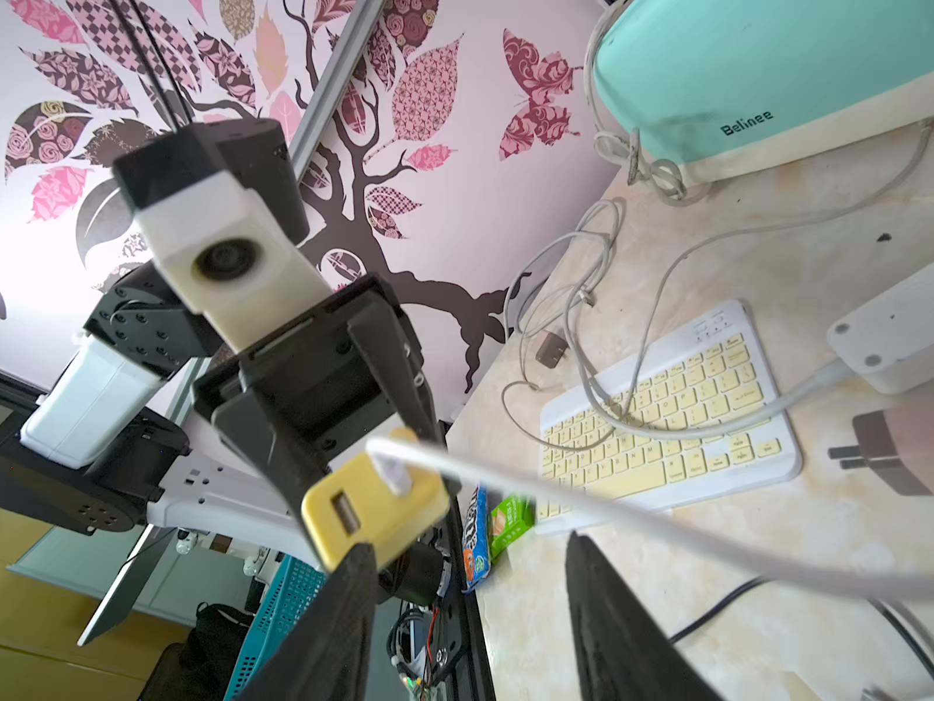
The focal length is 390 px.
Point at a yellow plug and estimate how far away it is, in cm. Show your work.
Position in the image: (354, 512)
Opposite edges: (345, 464), (402, 552)
Apparent size = √((402 − 345)² + (552 − 464)²) = 105 px
Actual size ≈ 3.1 cm
Distance = focal length × actual size ÷ apparent size = 390 × 3.1 ÷ 105 = 11.5 cm
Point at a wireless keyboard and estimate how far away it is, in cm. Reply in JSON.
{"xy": [704, 371], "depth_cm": 33.3}
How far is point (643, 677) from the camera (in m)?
0.063
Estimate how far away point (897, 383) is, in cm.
21.7
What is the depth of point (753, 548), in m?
0.240
